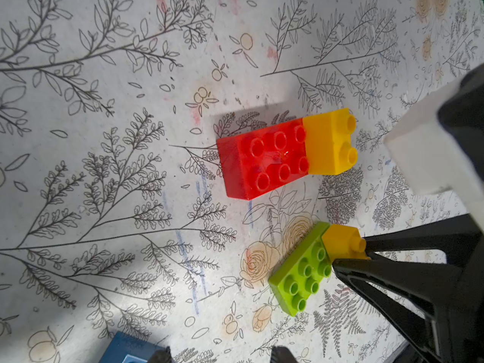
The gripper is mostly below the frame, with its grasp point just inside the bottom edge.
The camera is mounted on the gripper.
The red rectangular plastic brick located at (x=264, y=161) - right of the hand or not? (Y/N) Y
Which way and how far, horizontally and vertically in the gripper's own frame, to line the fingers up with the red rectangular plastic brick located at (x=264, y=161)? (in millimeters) 25 right, 49 up
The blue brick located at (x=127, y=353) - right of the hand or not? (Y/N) N
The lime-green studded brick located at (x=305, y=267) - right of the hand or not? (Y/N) Y
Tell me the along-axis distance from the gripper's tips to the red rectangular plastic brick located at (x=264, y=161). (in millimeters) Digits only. 72
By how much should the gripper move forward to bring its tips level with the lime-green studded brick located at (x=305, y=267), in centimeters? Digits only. 7.9
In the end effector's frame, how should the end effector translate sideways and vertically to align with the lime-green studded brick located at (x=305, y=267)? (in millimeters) 60 right, 23 down
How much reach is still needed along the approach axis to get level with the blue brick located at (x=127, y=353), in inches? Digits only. 0.4
